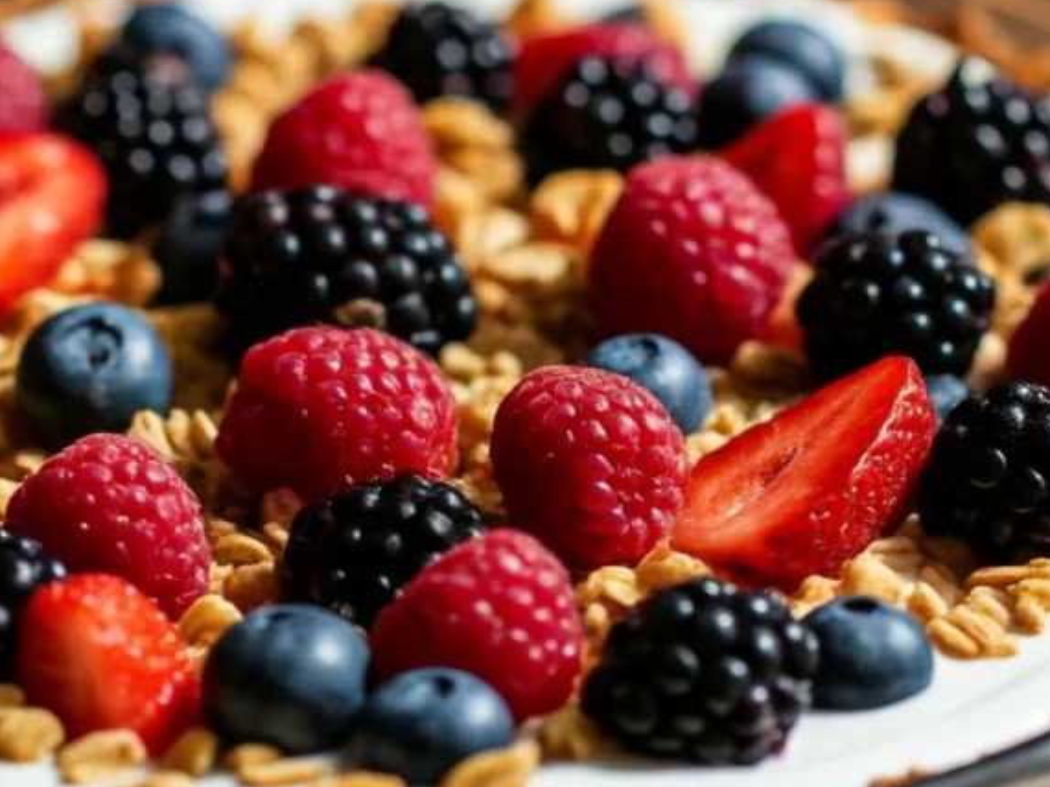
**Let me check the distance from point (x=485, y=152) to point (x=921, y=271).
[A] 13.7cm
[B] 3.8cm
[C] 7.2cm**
[C] 7.2cm

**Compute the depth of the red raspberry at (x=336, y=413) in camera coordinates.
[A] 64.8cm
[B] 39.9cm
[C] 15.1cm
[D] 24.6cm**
[B] 39.9cm

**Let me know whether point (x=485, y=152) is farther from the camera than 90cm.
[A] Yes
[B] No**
[B] No

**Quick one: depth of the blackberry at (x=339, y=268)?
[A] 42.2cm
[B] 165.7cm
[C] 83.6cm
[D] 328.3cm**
[A] 42.2cm

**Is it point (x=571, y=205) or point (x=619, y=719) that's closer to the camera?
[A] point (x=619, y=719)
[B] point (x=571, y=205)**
[A] point (x=619, y=719)

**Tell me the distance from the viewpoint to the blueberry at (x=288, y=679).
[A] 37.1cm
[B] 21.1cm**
[A] 37.1cm

